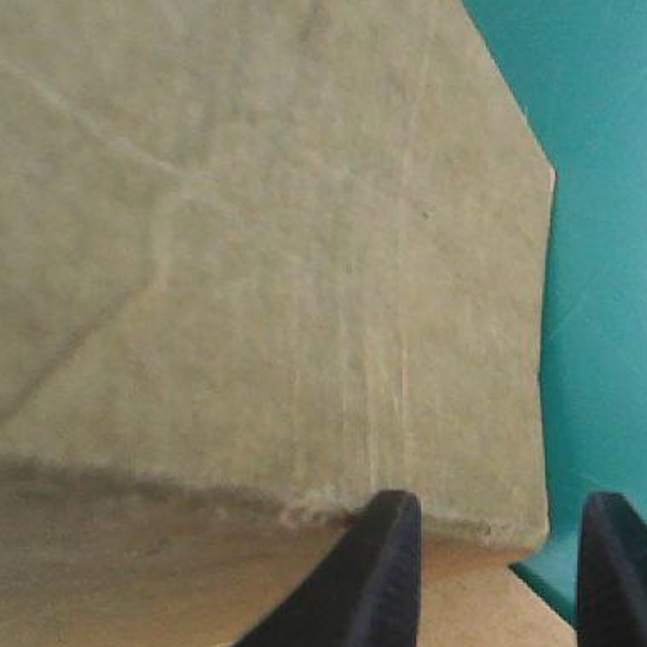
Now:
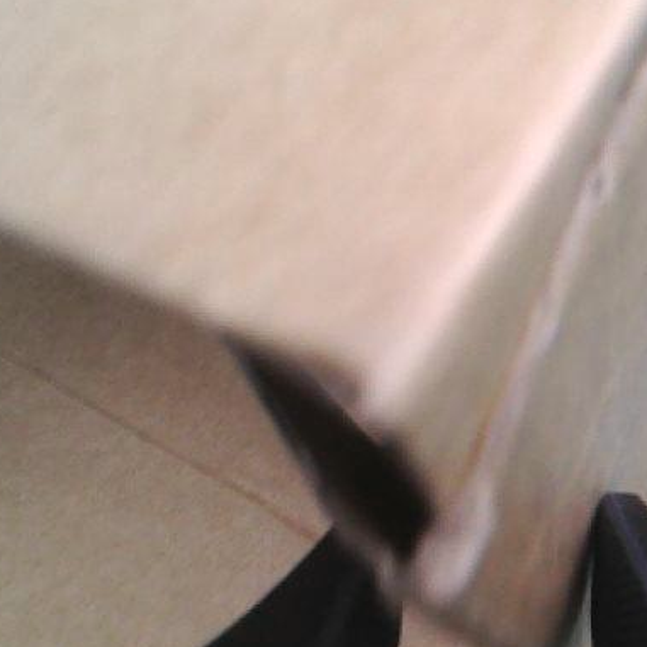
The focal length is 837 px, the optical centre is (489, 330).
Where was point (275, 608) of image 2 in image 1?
on the gripper
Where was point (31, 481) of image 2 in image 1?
out of view
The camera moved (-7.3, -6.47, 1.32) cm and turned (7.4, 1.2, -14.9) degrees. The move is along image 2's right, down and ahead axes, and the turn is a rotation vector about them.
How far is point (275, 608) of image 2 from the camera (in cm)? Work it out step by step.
Match in image 1: it moves with the camera, so can't triangulate
Estimated depth ≈ 8.6 cm
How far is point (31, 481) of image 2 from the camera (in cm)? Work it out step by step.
Match in image 1: out of view, so can't triangulate
Estimated depth ≈ 29.9 cm
